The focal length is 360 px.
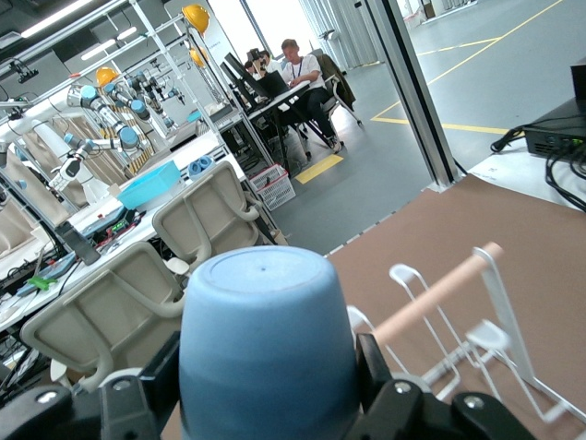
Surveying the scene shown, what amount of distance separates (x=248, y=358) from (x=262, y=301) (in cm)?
1.7

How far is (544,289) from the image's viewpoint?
1.391 feet

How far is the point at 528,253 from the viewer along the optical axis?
47.9 cm

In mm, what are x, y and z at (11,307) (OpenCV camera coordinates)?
(-1441, 449, 1819)

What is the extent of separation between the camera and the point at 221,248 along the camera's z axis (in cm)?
159.8

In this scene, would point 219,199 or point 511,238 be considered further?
point 219,199

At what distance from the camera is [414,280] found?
13.11 inches

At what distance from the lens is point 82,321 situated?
107.5 cm

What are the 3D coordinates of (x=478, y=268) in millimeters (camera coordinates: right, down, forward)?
(146, 39, 278)

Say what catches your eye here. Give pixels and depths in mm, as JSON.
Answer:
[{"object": "cup", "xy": [266, 353], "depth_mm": 106}]

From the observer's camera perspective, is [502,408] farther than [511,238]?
No

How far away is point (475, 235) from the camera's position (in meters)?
0.554

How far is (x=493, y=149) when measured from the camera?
0.741 m

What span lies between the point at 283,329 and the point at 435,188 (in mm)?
672

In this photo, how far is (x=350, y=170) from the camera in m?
3.129

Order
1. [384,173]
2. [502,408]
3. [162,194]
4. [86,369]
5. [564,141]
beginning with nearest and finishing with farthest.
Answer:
[502,408] < [564,141] < [86,369] < [162,194] < [384,173]

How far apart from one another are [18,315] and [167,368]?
198.6 centimetres

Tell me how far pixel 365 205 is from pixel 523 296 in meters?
2.082
